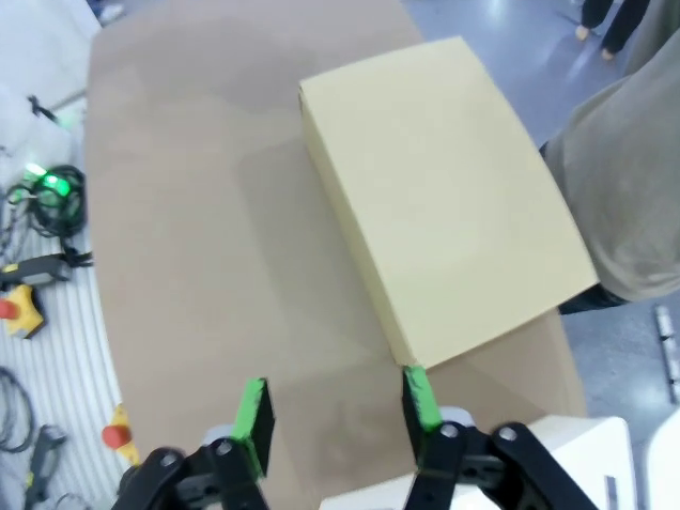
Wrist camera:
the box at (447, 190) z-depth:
14.8 inches
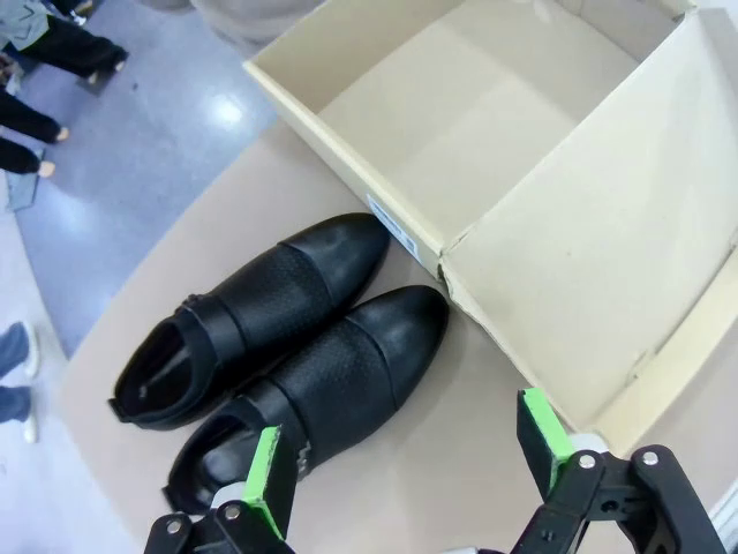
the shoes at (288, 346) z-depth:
12.5 inches
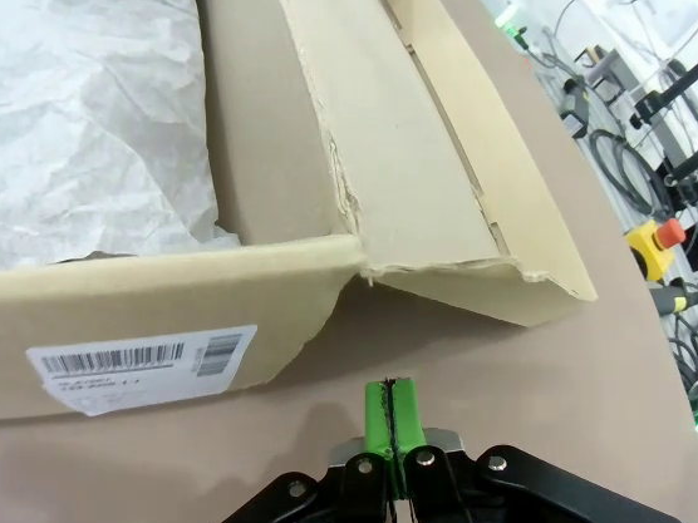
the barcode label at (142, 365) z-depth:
3.7 inches
